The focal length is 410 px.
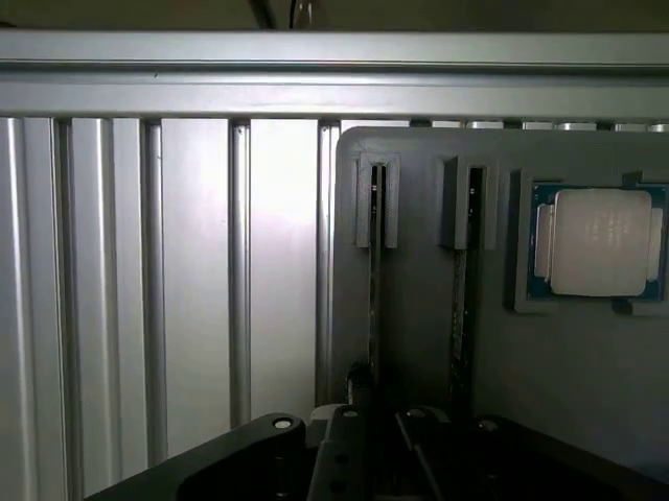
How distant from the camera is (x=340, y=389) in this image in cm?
17.7

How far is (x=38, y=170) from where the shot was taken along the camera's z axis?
183 millimetres

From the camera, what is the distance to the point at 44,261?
186 mm

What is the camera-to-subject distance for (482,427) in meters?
0.100

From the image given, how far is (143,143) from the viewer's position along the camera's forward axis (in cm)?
18.3

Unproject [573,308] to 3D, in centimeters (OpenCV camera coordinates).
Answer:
(10.1, 2.2, 17.2)

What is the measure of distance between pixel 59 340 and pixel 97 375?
0.024 metres

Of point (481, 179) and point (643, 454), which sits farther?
point (643, 454)

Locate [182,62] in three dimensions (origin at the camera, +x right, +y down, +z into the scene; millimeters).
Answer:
(-66, -84, 177)

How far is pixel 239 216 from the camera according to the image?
0.609 feet

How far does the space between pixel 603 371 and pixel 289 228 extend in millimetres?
149

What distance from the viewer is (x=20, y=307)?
0.187 meters

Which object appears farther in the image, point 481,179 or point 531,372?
point 531,372

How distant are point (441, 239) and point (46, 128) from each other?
7.08 inches

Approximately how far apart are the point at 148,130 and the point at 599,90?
19.9 centimetres

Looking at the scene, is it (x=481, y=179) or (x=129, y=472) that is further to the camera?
(x=129, y=472)

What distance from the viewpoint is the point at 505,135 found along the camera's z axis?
169 mm

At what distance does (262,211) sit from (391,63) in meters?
0.085

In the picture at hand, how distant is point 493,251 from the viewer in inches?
6.66

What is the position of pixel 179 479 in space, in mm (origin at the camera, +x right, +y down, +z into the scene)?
(-29, 42, 77)

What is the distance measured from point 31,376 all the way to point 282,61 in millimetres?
184
